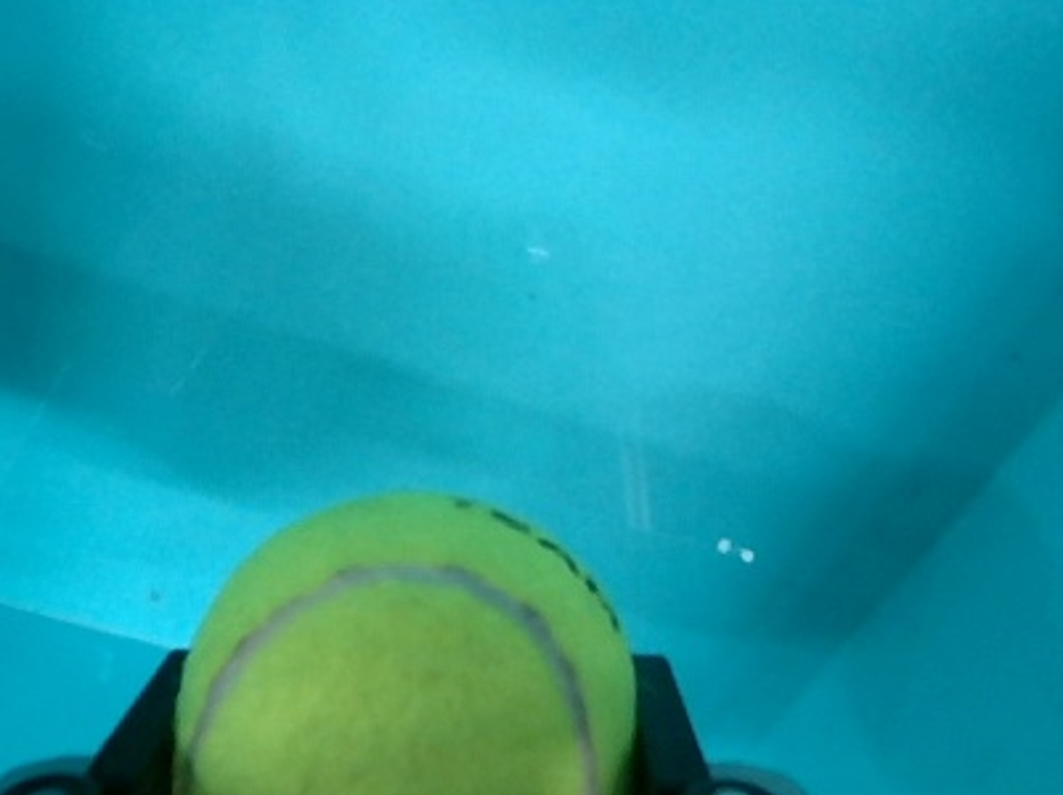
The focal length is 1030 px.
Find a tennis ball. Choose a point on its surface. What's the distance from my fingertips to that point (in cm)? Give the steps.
Where the fingertips would meet: at (424, 703), depth ≈ 16.4 cm
Tennis ball: at (412, 711), depth ≈ 12.1 cm
Ahead = object depth - fingertip depth = 12.1 - 16.4 = -4.3 cm
Right of the fingertips ≈ 0.1 cm
Down from the fingertips ≈ -1.5 cm
Distance = √(ahead² + right² + down²) = √((-4.3)² + 0.1² + (-1.5)²) = 4.6 cm
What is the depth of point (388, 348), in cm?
20.7
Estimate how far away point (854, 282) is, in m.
0.192
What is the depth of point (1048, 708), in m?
0.190
